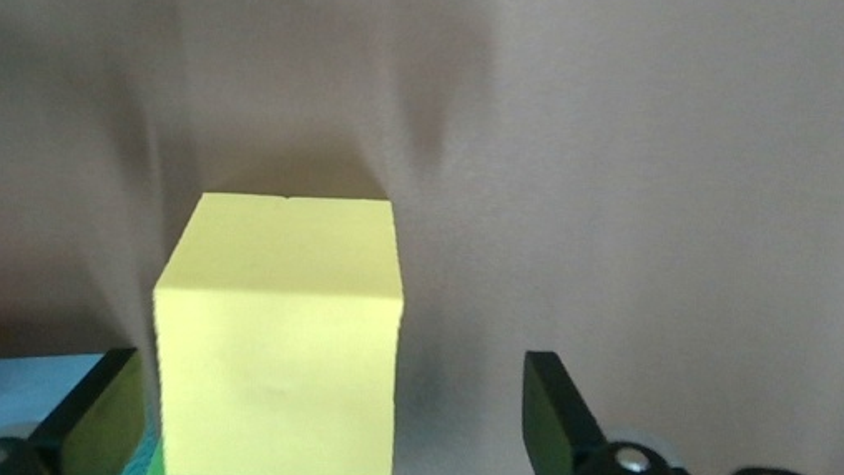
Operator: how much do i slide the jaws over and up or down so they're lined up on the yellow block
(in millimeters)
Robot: 11mm left, 32mm up
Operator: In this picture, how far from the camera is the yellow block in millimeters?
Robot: Approx. 143mm
